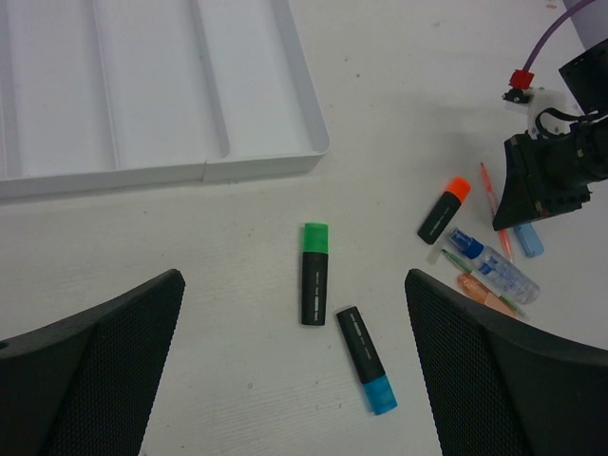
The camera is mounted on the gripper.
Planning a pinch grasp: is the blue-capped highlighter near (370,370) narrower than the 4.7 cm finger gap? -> yes
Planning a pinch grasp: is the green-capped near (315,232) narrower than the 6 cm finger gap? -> yes
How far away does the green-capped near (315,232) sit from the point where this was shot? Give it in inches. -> Its depth is about 15.3 in.
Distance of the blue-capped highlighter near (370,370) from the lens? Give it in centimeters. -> 36.3 cm, roughly.
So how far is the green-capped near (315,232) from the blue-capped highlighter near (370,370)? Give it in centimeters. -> My estimate is 14.9 cm.
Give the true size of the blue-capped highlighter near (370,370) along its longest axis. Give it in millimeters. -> I make the blue-capped highlighter near (370,370) about 104 mm.
